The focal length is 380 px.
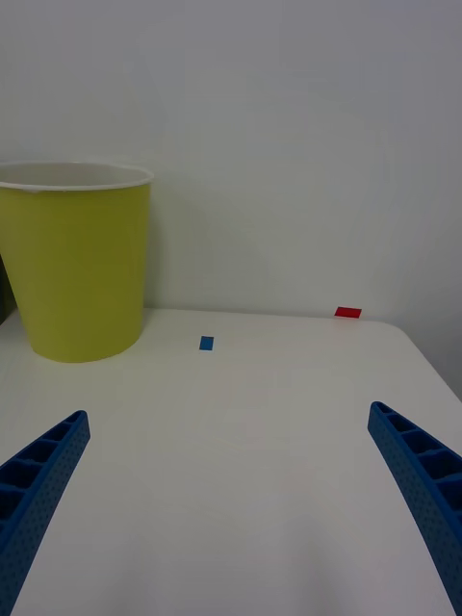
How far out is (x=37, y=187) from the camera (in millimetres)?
373

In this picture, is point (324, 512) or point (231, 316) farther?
point (231, 316)

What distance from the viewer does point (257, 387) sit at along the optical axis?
48.2cm

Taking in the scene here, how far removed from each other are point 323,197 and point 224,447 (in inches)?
15.50

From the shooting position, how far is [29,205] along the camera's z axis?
1.247 feet

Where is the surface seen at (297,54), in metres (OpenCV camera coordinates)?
(0.091, -0.332, 0.483)

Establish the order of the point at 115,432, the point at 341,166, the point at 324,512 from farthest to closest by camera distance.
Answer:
the point at 341,166 > the point at 115,432 > the point at 324,512

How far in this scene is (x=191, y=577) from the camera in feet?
0.91

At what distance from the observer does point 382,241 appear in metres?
0.61

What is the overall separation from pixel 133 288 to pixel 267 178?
10.03 inches

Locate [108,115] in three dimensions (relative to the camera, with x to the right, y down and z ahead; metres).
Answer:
(-0.165, -0.272, 0.520)

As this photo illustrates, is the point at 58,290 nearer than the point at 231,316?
Yes

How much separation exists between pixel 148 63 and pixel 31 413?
1.499ft

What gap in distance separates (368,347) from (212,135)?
1.294 ft

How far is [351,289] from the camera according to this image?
651mm

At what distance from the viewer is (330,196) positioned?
57.5 centimetres

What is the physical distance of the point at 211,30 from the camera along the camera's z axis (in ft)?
1.55

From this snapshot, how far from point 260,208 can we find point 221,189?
6.6 centimetres

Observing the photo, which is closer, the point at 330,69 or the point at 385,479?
the point at 385,479

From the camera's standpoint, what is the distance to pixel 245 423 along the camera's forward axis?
422 mm

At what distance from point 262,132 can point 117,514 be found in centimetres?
49.5

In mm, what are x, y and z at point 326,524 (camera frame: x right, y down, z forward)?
(86, 183, 322)

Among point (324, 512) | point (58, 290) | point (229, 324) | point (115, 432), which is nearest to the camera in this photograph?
point (324, 512)
